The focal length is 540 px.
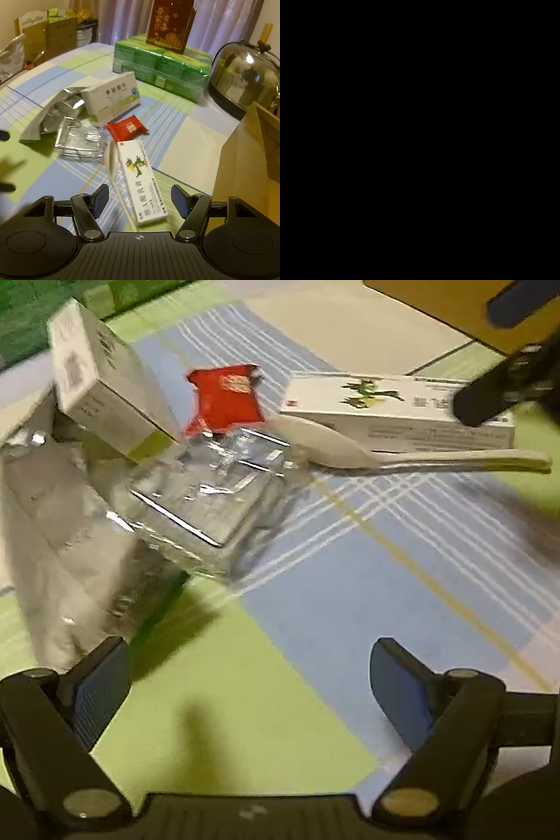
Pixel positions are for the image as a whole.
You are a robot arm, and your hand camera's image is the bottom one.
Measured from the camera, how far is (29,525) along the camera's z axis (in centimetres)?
19.3

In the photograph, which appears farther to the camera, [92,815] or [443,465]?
[443,465]

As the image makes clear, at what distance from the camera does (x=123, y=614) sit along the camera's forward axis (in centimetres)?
17.9

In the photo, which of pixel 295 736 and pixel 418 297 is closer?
pixel 295 736

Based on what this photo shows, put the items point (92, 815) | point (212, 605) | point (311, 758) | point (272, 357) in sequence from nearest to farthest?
point (92, 815) → point (311, 758) → point (212, 605) → point (272, 357)

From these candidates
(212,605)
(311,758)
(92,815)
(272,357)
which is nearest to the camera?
(92,815)

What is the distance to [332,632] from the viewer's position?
210 mm

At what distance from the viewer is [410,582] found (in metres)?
0.22

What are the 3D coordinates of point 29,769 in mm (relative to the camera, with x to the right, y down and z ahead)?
(-36, 31, 68)

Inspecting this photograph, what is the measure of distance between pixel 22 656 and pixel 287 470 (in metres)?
0.15

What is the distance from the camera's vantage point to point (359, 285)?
1.291 feet

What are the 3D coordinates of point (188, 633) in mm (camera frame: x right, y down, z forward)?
(-37, 30, 215)

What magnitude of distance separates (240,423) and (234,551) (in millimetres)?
82

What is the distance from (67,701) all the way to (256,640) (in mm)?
115

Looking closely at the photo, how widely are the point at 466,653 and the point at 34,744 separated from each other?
165 mm

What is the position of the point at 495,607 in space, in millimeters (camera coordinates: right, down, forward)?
(88, 21, 208)

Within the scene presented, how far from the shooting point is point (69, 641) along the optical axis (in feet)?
0.59

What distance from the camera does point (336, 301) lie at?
0.38m

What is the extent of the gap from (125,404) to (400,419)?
12.8 centimetres

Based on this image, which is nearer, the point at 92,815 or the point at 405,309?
the point at 92,815

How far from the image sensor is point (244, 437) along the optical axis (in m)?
0.25

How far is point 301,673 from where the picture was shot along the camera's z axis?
0.20 m

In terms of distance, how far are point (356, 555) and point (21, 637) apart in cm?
15.4
